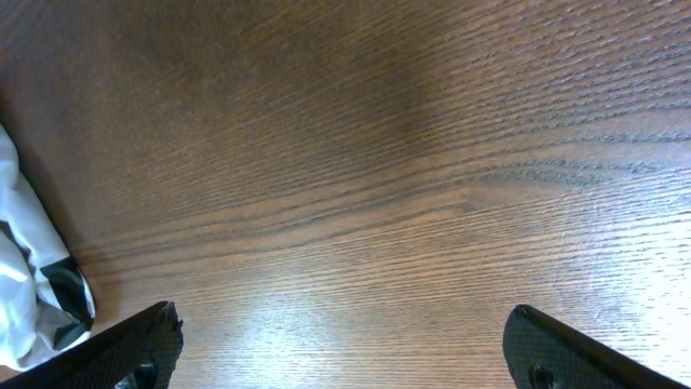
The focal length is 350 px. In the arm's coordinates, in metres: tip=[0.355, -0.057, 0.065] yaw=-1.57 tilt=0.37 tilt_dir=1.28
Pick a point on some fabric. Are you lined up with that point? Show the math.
Fabric: pixel (46, 298)
Spot straight below the gripper: (400, 221)
Gap right in the image ≈ -0.264 m
Gap up in the image ≈ -0.100 m
Image right, in the arm's axes = (cos(yaw), sin(yaw)) = (cos(-1.57), sin(-1.57)) = (0.001, -1.000)
Image up, in the arm's axes = (-sin(yaw), cos(yaw)) = (1.000, 0.001)
Move = gap right · image right + gap up · image up = -0.264 · (0.001, -1.000) + (-0.100) · (1.000, 0.001) = (-0.100, 0.264) m
New position = tip + move = (0.355, -0.057) + (-0.100, 0.264) = (0.255, 0.207) m
Distance to move = √((-0.100)² + 0.264²) = 0.282 m
Lined up (within 0.02 m)? 0.282 ≥ 0.02, so no
